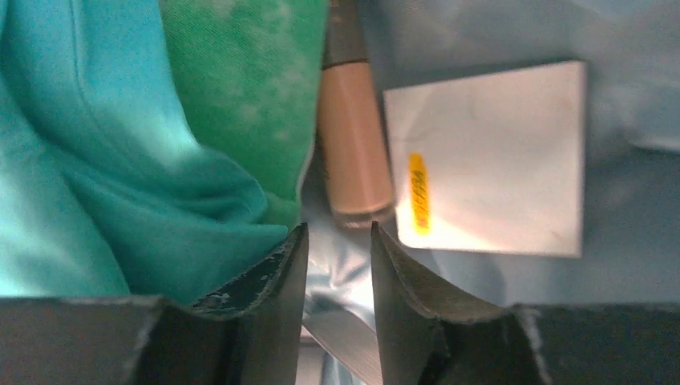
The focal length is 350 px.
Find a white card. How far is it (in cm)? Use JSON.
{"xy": [489, 160], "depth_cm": 14.7}
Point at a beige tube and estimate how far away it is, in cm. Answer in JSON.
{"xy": [353, 152], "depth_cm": 14.3}
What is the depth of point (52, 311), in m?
0.033
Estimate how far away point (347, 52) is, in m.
0.136
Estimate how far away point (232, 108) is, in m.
0.121
